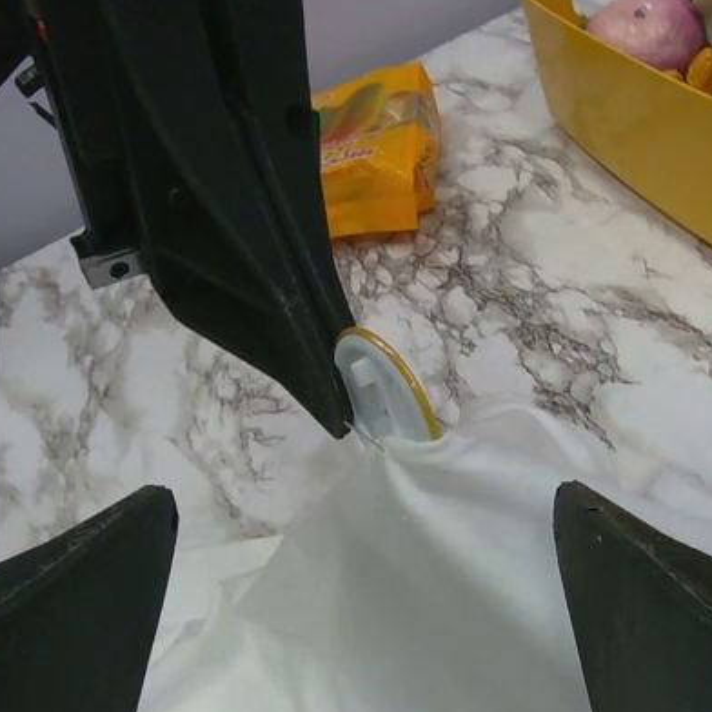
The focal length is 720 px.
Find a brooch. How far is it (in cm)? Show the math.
Position in the image: (389, 391)
Endpoints: (350, 329), (404, 438)
Size in pixels = sqrt((404 - 350)^2 + (438 - 329)^2) = 122 px
Real size: about 2.9 cm
Depth = focal length * real size / size in pixels = 720 * 2.9 / 122 = 17.1 cm
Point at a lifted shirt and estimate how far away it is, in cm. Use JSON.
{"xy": [404, 696], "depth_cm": 33.2}
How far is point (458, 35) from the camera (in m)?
0.807
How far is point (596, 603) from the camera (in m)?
0.121
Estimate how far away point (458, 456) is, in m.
0.166
